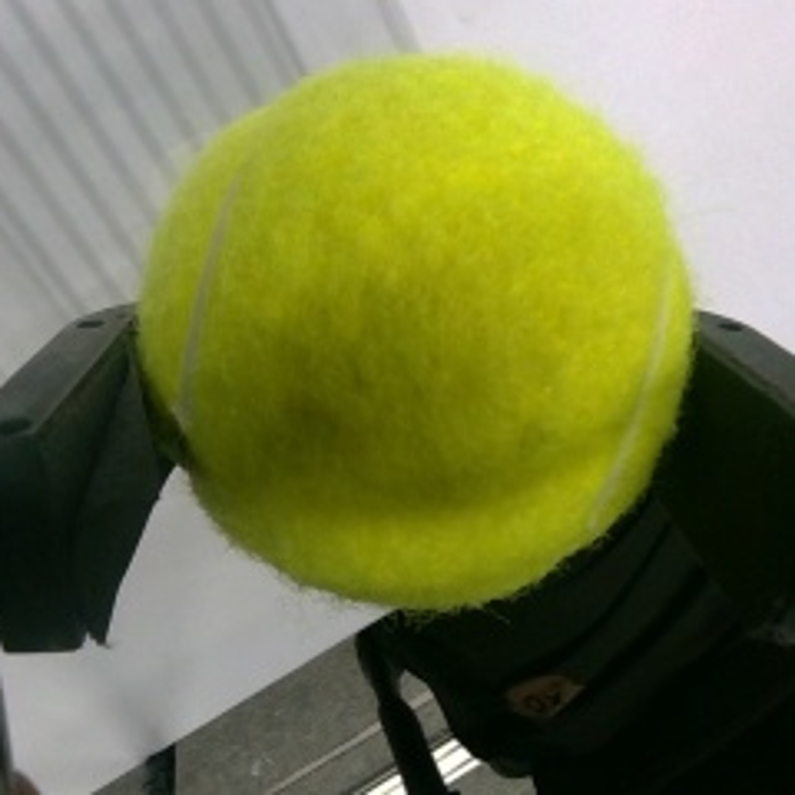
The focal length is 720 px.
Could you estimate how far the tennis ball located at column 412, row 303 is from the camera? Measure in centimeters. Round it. 8cm
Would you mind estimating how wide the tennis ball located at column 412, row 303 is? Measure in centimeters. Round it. 7cm
